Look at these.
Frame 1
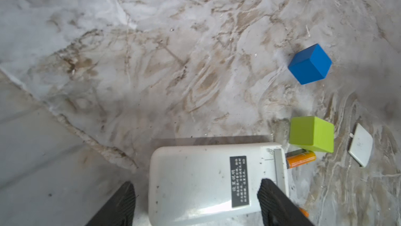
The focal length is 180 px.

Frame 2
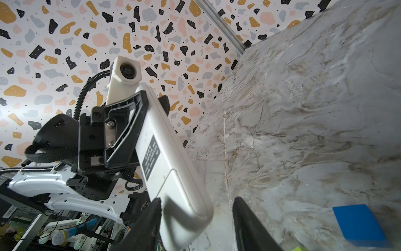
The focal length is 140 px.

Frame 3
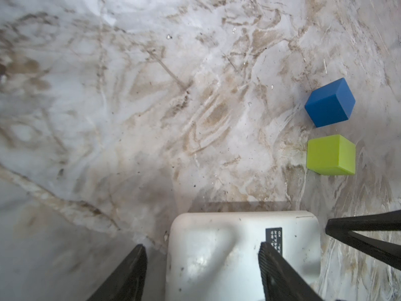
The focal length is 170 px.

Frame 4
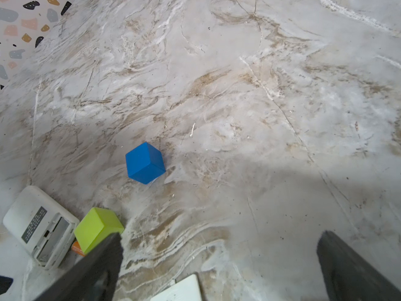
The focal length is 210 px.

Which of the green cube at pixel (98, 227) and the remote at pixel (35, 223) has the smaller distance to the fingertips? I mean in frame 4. The green cube.
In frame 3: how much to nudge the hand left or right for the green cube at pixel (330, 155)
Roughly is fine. Right: 12 centimeters.
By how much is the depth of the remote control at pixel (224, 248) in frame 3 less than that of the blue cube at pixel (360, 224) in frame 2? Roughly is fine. 4 centimeters.
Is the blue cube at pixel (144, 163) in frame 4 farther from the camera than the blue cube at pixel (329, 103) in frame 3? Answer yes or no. Yes.
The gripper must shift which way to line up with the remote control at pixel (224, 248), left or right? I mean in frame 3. Right.
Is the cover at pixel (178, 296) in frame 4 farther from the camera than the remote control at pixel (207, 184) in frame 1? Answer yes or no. Yes.
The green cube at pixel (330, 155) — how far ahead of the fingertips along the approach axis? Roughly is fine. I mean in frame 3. 8 centimeters.
